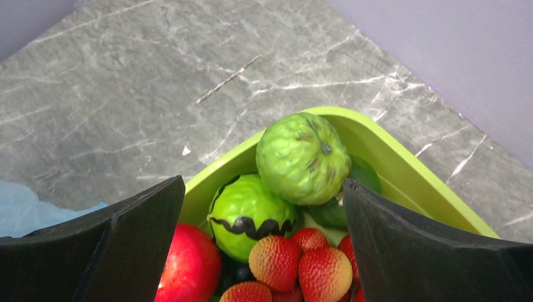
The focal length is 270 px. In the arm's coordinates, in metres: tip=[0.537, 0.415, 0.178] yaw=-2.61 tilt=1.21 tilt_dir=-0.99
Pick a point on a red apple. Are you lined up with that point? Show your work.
Red apple: at (193, 264)
Spot straight below the gripper: (279, 205)
Offset right in the image ≈ -0.062 m
Offset up in the image ≈ -0.045 m
Image right, in the arm's axes = (cos(yaw), sin(yaw)) = (cos(-2.61), sin(-2.61)) = (-0.862, -0.507)
Image up, in the arm's axes = (-sin(yaw), cos(yaw)) = (0.507, -0.862)
Move = offset right * image right + offset up * image up = -0.062 * (-0.862, -0.507) + (-0.045) * (0.507, -0.862) = (0.031, 0.070) m
Goal = tip + move = (0.537, 0.415) + (0.031, 0.070) = (0.568, 0.485) m
Length of the move = sqrt(0.031^2 + 0.070^2) = 0.077 m
Lined up (within 0.02 m)? 0.077 >= 0.02, so no
